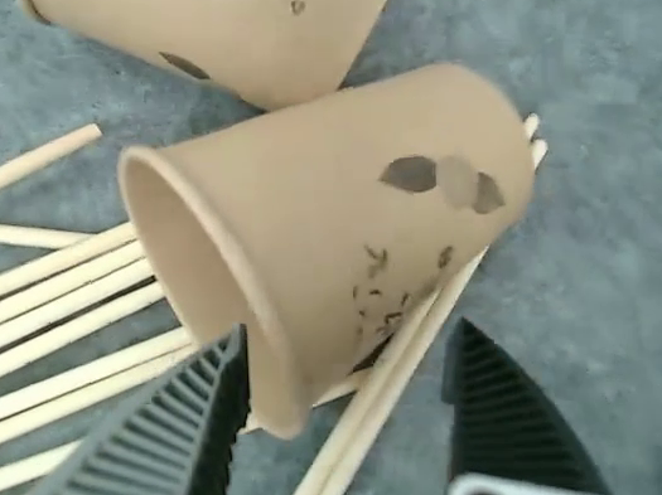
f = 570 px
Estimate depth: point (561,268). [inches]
7.8
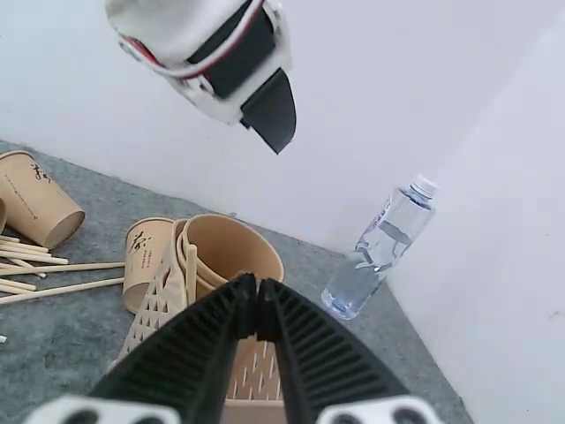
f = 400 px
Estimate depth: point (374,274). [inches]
22.3
